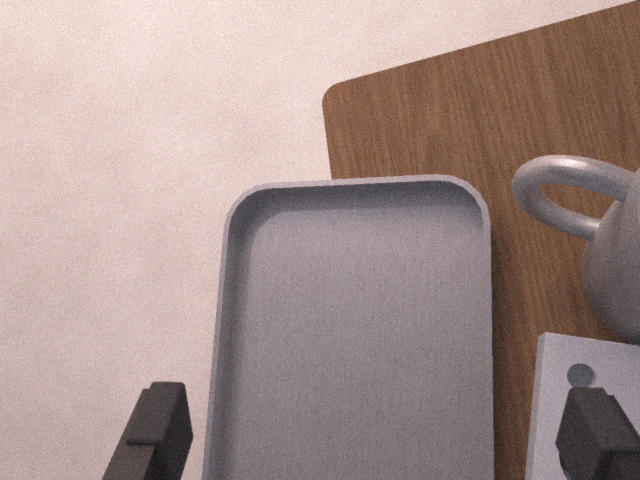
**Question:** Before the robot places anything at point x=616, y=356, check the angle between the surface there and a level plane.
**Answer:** ~0 degrees

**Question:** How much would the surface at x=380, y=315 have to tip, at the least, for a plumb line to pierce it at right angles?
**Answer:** ~0 degrees

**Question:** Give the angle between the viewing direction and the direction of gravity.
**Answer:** ~22 degrees

